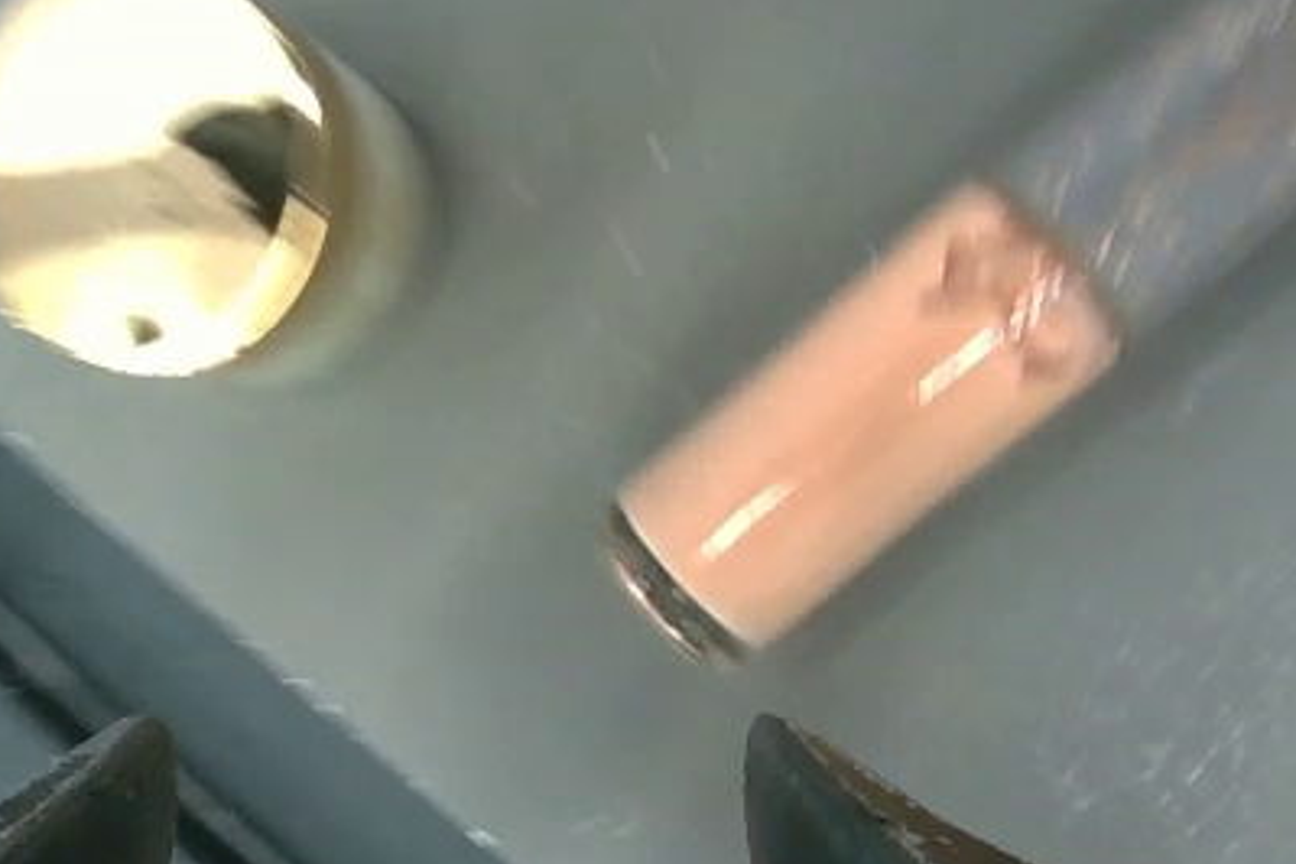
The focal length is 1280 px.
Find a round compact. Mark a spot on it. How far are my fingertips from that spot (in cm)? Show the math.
Where the fingertips would meet: pixel (458, 746), depth ≈ 14.9 cm
Round compact: pixel (199, 196), depth ≈ 17.2 cm
Ahead = object depth − fingertip depth = 17.2 − 14.9 = 2.3 cm
Right of the fingertips ≈ -3.6 cm
Down from the fingertips ≈ -7.1 cm
Straight-line distance = √(ahead² + right² + down²) = √(2.3² + (-3.6)² + (-7.1)²) = 8.3 cm
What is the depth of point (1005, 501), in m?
0.191
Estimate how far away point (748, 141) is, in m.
0.196
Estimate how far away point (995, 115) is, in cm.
18.6
